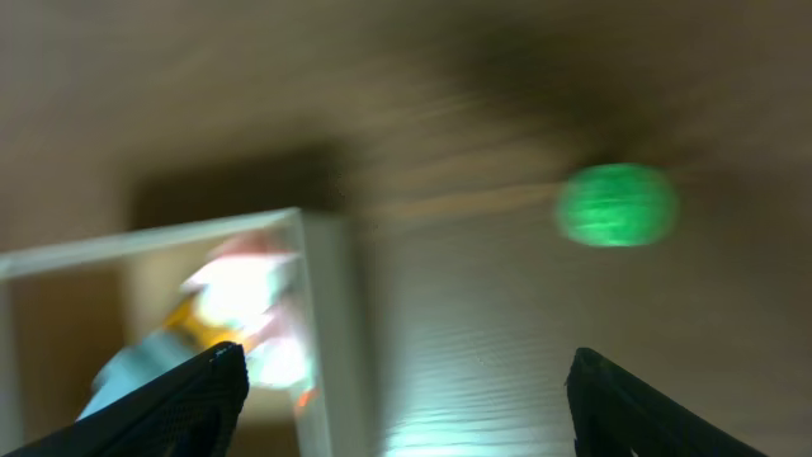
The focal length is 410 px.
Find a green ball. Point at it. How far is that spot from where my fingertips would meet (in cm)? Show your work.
Where the fingertips would meet: pixel (401, 378), depth ≈ 9.5 cm
Green ball: pixel (618, 198), depth ≈ 24.8 cm
Ahead = object depth − fingertip depth = 24.8 − 9.5 = 15.3 cm
Right of the fingertips ≈ 13.1 cm
Down from the fingertips ≈ -5.2 cm
Distance = √(ahead² + right² + down²) = √(15.3² + 13.1² + (-5.2)²) = 20.8 cm
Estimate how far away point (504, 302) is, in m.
0.28
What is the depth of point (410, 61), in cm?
29.6
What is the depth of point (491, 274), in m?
0.28
